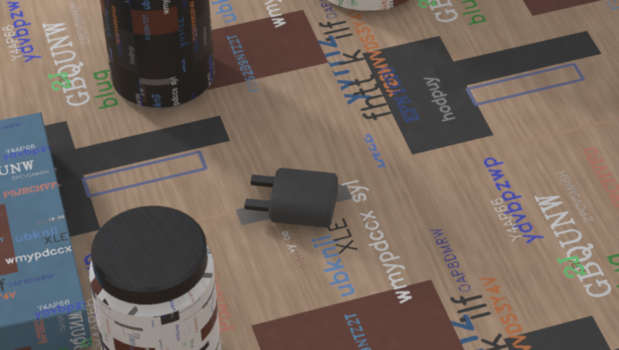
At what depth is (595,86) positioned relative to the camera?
1.28 meters

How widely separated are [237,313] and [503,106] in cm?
25.7

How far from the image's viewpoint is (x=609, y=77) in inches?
50.52

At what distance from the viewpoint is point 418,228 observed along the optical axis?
3.897 ft

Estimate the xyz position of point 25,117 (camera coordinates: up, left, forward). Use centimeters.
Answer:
(3.9, 19.0, 121.6)

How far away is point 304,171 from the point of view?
47.09 inches

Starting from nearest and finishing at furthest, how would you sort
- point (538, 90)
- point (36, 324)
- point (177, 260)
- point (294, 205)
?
point (177, 260) < point (36, 324) < point (294, 205) < point (538, 90)

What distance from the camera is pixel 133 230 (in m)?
1.05

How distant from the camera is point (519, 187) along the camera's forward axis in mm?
1211

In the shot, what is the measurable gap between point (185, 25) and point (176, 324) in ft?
0.85

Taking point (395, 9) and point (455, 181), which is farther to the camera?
point (395, 9)

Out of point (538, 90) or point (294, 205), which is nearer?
point (294, 205)

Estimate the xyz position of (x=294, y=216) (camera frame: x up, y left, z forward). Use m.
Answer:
(-0.027, 0.010, 1.181)

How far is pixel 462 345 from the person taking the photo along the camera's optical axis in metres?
1.12

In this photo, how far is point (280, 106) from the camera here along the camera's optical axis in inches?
50.00

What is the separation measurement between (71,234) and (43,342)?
102mm

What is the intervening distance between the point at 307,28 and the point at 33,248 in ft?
0.98

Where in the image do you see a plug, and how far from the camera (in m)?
[298,197], 1.180 m
